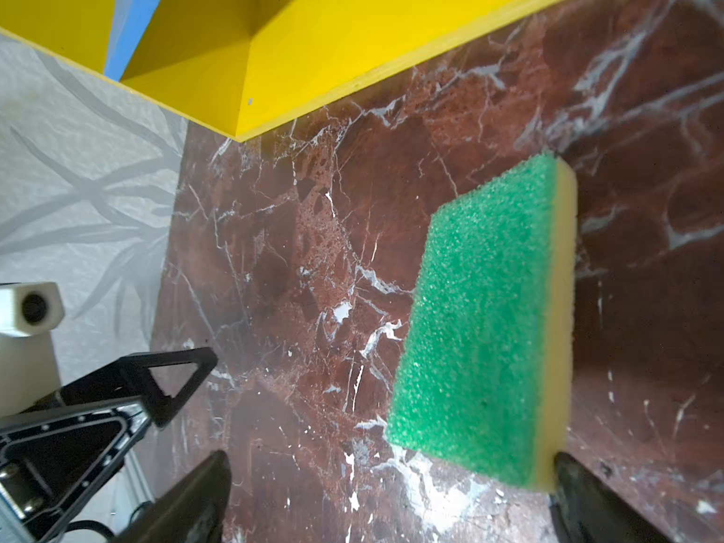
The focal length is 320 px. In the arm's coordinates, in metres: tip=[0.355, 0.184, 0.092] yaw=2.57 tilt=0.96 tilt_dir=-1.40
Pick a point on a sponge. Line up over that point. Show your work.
Sponge: at (479, 408)
Where the gripper would land: (440, 446)
Gap right in the image ~ 0.016 m
Gap up in the image ~ 0.014 m
Image right, in the arm's axes = (cos(yaw), sin(yaw)) = (cos(2.57), sin(2.57)) = (-0.841, 0.541)
Image up, in the arm's axes = (-sin(yaw), cos(yaw)) = (-0.541, -0.841)
Move = gap right * image right + gap up * image up = 0.016 * (-0.841, 0.541) + 0.014 * (-0.541, -0.841) = (-0.021, -0.003) m
Goal = tip + move = (0.355, 0.184) + (-0.021, -0.003) = (0.334, 0.181) m
Distance to move = sqrt((-0.021)**2 + (-0.003)**2) = 0.021 m
Lined up before the move (within 0.02 m)? 0.021 >= 0.02, so no
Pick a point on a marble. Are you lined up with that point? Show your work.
Marble: at (686, 100)
Where the gripper would land: (440, 446)
Gap right in the image ~ 0.078 m
Gap up in the image ~ 0.125 m
Image right, in the arm's axes = (cos(yaw), sin(yaw)) = (cos(2.57), sin(2.57)) = (-0.841, 0.541)
Image up, in the arm's axes = (-sin(yaw), cos(yaw)) = (-0.541, -0.841)
Move = gap right * image right + gap up * image up = 0.078 * (-0.841, 0.541) + 0.125 * (-0.541, -0.841) = (-0.133, -0.063) m
Goal = tip + move = (0.355, 0.184) + (-0.133, -0.063) = (0.222, 0.121) m
Distance to move = sqrt((-0.133)**2 + (-0.063)**2) = 0.147 m
Lined up (within 0.02 m)? 0.147 >= 0.02, so no
